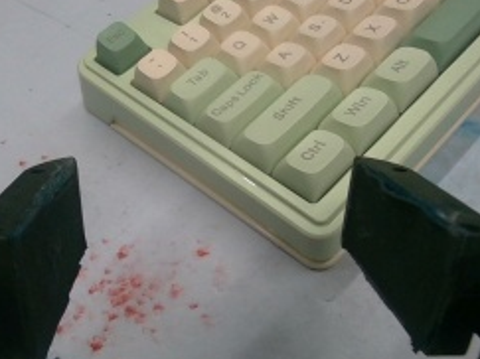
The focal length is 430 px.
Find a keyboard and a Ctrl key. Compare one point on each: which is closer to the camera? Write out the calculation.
Keyboard: at (265, 79), depth ≈ 15.7 cm
Ctrl key: at (319, 160), depth ≈ 13.5 cm
Comparison: 13.5 < 15.7
Closer to the camera: Ctrl key
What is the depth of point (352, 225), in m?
0.107
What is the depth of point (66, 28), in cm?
27.3
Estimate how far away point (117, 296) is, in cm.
15.9
